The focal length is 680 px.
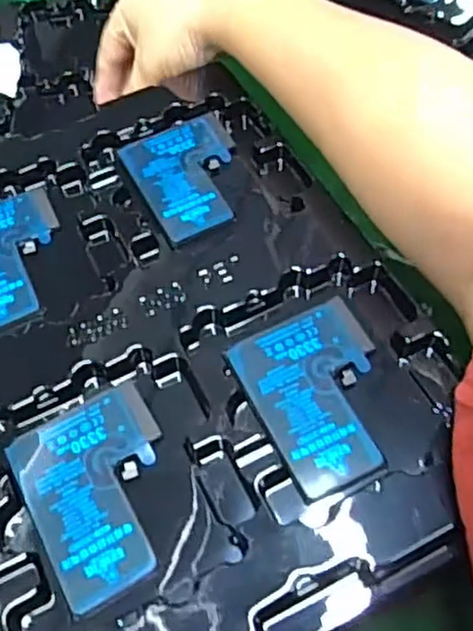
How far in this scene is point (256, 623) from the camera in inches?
9.41

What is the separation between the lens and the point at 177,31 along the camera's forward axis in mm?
379

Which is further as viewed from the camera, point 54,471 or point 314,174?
point 314,174

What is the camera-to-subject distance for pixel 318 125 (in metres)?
0.323

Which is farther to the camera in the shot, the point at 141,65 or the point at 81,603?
the point at 141,65

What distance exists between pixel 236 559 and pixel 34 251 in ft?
0.592

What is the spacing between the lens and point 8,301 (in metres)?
0.320

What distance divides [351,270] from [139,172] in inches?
5.05

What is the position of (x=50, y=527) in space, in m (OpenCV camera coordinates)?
(-0.072, 0.082, 0.263)

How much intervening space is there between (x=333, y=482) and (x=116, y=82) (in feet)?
0.996

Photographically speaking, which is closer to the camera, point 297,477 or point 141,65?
point 297,477

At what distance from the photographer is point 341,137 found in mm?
309

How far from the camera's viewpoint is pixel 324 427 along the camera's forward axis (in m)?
0.278

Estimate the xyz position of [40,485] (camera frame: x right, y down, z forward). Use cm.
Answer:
(-7.9, 6.8, 27.1)

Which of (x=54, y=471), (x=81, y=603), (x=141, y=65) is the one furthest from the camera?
(x=141, y=65)

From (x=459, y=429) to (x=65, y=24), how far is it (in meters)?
0.497

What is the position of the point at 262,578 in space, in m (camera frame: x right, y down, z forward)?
(0.009, 0.097, 0.253)

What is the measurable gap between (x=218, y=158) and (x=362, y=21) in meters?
0.100

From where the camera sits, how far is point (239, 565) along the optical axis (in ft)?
0.840

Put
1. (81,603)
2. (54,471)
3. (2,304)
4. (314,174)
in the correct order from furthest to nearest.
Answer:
(314,174) → (2,304) → (54,471) → (81,603)

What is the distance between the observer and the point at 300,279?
12.39 inches

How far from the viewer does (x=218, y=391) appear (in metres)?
0.283

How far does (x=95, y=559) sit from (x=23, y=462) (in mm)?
51
